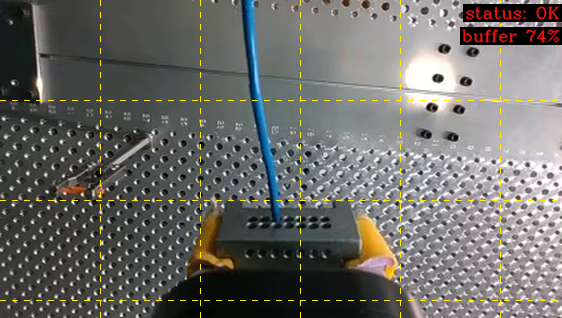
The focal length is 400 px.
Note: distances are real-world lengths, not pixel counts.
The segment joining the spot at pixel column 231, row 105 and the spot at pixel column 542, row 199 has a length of 376 mm.
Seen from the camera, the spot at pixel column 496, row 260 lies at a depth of 492 mm.
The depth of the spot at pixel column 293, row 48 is 413 mm.
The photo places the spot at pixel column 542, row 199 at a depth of 468 mm.
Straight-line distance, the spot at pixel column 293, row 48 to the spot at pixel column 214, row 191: 182 mm.
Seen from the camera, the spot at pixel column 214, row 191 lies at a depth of 461 mm.
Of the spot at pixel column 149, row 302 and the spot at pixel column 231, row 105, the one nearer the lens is the spot at pixel column 231, row 105.
